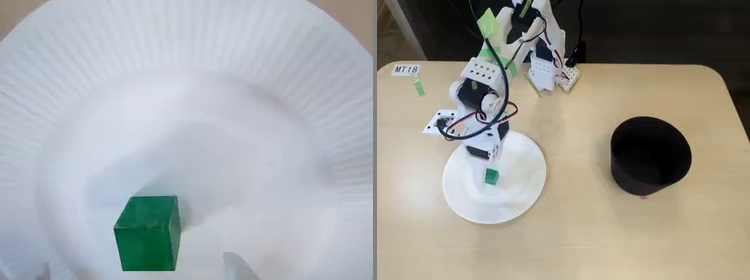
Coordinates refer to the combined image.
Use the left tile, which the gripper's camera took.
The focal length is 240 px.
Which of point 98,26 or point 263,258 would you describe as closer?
point 98,26

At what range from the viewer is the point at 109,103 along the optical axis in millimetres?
96

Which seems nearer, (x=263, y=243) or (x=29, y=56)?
(x=29, y=56)

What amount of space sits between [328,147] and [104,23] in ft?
0.317

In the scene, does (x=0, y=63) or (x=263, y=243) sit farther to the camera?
(x=263, y=243)

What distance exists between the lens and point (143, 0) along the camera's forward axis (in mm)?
79

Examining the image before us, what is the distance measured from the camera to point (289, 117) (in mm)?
99

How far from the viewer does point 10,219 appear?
103 mm

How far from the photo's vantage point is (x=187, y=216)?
11.4cm

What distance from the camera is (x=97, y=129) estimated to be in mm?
100

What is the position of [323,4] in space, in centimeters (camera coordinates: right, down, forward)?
(4.8, -4.7, 9.1)

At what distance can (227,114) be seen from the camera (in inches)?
3.91

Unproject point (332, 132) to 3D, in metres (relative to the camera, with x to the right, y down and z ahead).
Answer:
(0.056, -0.002, 0.098)

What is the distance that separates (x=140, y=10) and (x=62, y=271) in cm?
12.6

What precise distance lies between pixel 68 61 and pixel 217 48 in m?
0.054

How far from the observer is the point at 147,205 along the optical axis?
102 millimetres

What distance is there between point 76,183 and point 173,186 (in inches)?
1.81
